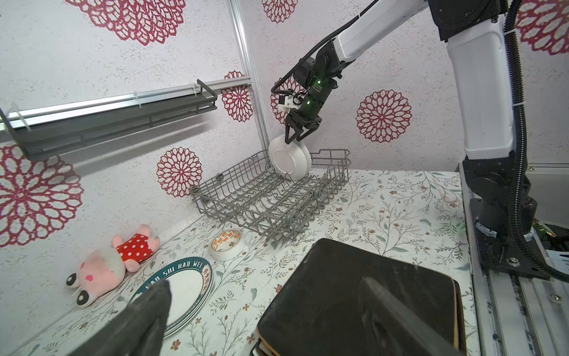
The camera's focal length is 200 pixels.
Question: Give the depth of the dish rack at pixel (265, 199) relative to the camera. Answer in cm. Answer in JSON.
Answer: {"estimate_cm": 72.7}

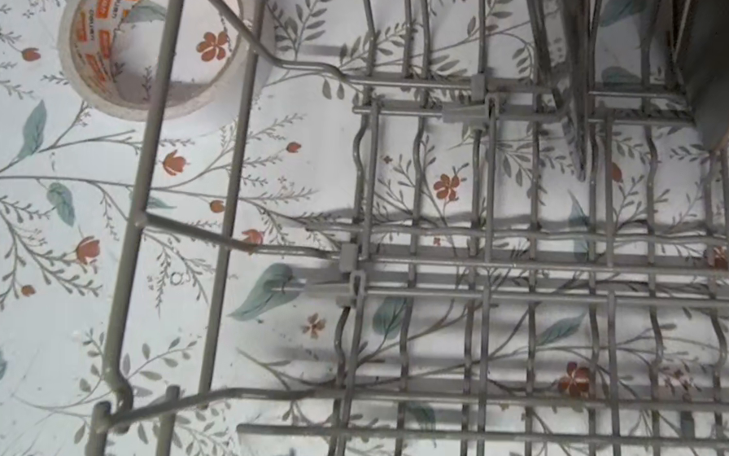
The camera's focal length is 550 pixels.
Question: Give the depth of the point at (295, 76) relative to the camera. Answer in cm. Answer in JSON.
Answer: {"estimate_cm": 30.0}

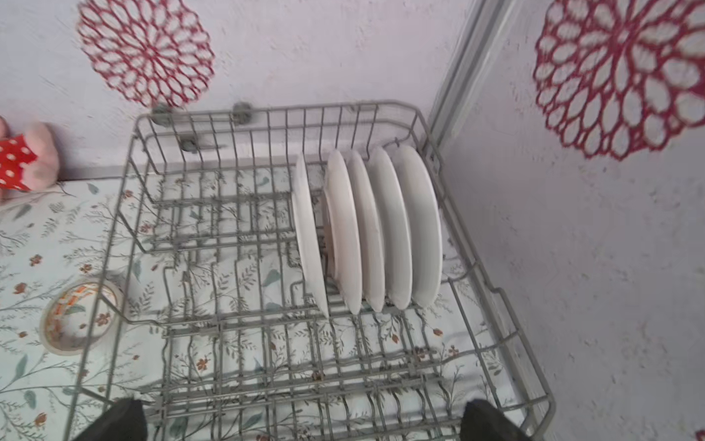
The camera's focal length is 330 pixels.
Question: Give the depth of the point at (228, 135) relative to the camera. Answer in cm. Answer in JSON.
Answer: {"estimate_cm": 52.2}

